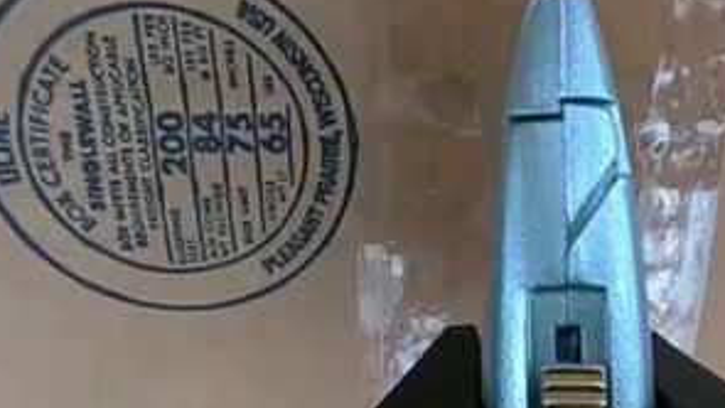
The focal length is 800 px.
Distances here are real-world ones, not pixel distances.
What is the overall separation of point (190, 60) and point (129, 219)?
0.089 ft

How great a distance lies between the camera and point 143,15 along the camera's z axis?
0.113m

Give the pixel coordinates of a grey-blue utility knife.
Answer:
(551, 210)

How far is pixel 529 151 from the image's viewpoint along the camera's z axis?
8.3 centimetres

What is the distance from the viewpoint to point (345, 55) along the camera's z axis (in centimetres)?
11.3

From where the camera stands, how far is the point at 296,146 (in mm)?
119

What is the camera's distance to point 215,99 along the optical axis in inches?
4.61

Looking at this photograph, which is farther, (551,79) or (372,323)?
(372,323)

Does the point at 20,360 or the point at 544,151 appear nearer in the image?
the point at 544,151

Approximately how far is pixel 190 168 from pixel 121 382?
0.132ft

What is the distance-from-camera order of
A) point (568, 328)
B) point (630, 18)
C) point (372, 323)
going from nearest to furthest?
point (568, 328) → point (630, 18) → point (372, 323)

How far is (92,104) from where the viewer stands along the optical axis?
11.9cm

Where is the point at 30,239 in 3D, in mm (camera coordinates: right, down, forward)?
(-49, 5, 128)

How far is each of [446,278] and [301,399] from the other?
1.38 inches

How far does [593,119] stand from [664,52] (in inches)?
1.33

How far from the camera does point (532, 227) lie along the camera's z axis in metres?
0.081

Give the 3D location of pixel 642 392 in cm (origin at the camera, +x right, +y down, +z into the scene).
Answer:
(2.8, 1.9, 7.7)

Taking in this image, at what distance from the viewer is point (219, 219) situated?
0.125 metres
